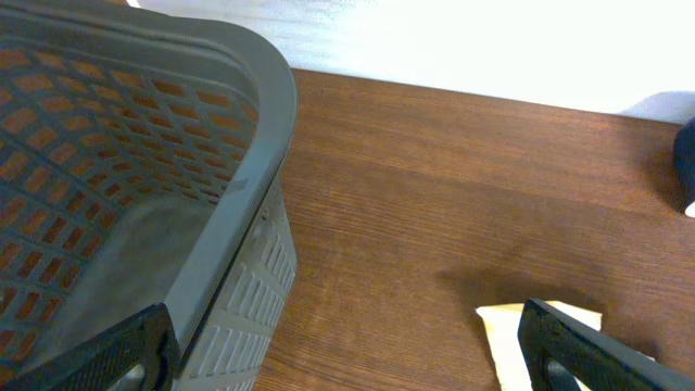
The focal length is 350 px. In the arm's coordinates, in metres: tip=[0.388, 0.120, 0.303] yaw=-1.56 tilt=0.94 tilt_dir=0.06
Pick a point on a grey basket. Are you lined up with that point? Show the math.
Grey basket: at (148, 97)
Spot straight below the gripper: (368, 365)
Offset right in the picture ≈ -0.165 m
Offset up in the picture ≈ 0.182 m
Picture right, in the arm's axes = (cos(yaw), sin(yaw)) = (cos(-1.56), sin(-1.56)) = (0.011, -1.000)
Picture up, in the arm's axes = (-sin(yaw), cos(yaw)) = (1.000, 0.011)
Move = offset right × picture right + offset up × picture up = -0.165 × (0.011, -1.000) + 0.182 × (1.000, 0.011) = (0.180, 0.167) m
Goal = tip + move = (0.388, 0.120) + (0.180, 0.167) = (0.568, 0.287) m
Length of the move = √(0.180² + 0.167²) = 0.246 m
Lined up (within 0.02 m)? 0.246 ≥ 0.02, so no
